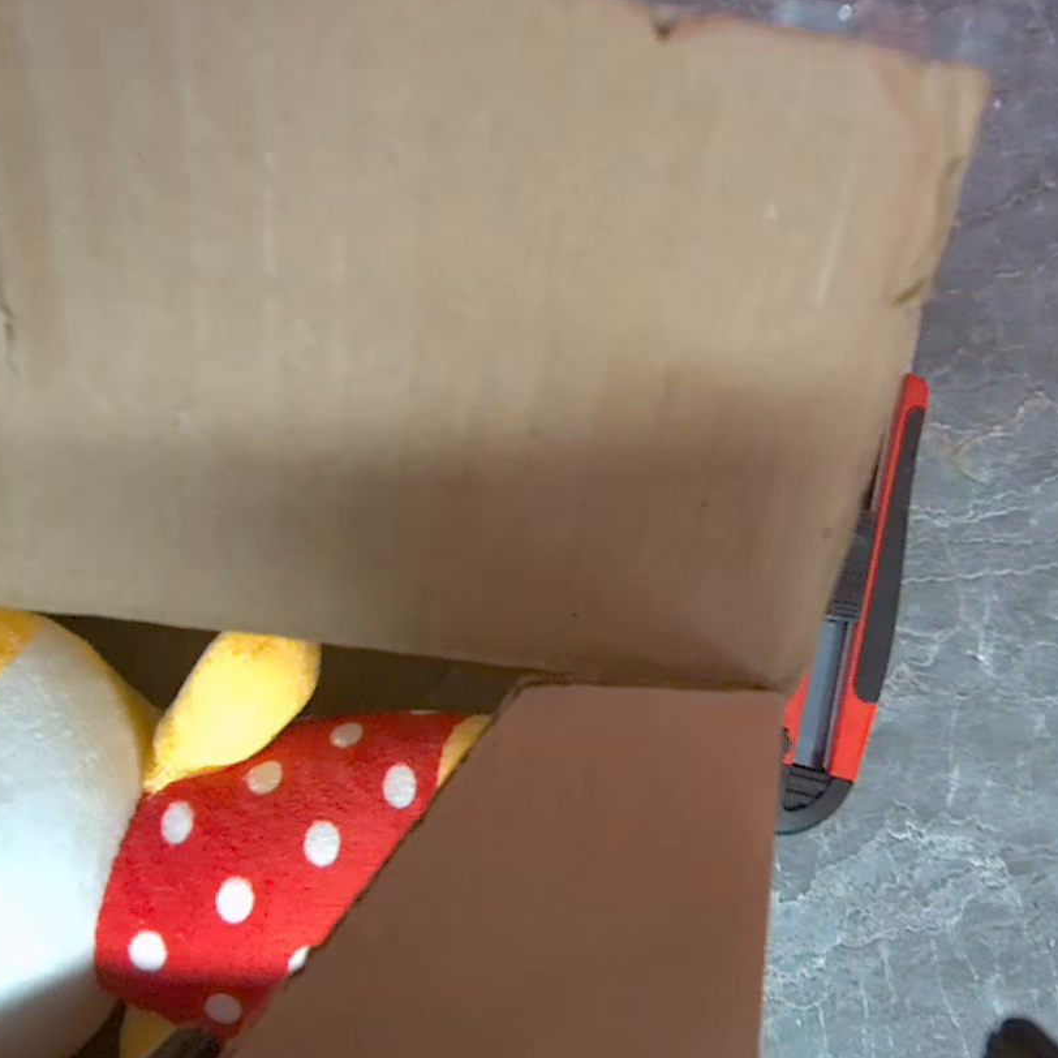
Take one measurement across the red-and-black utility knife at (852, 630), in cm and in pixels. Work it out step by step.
Real span: about 13.7 cm
Opposite edges: (798, 832), (921, 381)
Span in pixels = sqrt((921 - 798)^2 + (832 - 381)^2) = 467 px
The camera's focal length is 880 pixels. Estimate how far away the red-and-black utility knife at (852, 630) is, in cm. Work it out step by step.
Distance = focal length * real span / span in pixels = 880 * 13.7 / 467 = 25.8 cm
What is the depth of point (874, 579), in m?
0.270
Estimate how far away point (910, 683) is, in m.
0.286
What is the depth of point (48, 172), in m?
0.080
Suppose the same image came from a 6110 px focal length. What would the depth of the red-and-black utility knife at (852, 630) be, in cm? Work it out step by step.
Distance = focal length * real span / span in pixels = 6110 * 13.7 / 467 = 179.2 cm
